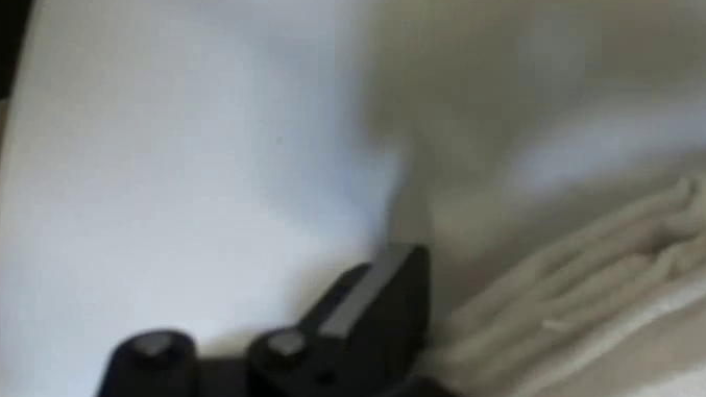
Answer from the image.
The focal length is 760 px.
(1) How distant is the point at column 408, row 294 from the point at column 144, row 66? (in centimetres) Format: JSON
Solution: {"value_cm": 6.8}
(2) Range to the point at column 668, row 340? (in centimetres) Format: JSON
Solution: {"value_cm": 13.6}
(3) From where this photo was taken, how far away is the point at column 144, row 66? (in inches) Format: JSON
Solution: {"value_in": 6.0}
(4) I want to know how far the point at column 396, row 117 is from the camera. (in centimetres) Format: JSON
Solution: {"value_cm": 14.7}
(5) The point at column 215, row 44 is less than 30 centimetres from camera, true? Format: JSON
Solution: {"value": true}
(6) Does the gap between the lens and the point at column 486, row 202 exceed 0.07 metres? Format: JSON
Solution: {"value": true}
